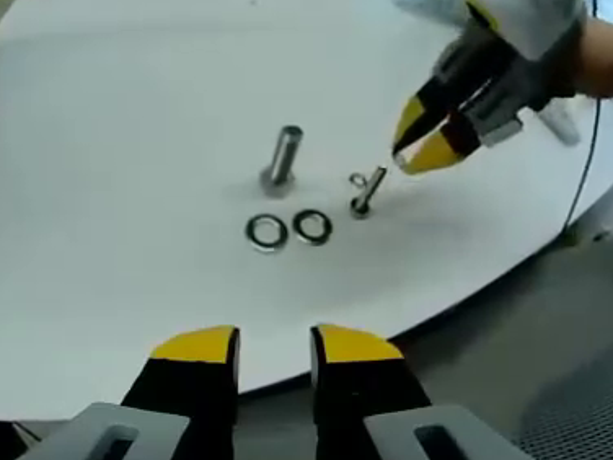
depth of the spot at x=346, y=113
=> 0.414 m
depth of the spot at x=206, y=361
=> 0.086 m
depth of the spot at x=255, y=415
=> 0.219 m
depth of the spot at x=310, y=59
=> 0.468 m
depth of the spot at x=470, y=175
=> 0.417 m
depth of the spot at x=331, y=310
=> 0.272 m
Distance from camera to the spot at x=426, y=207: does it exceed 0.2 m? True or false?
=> True
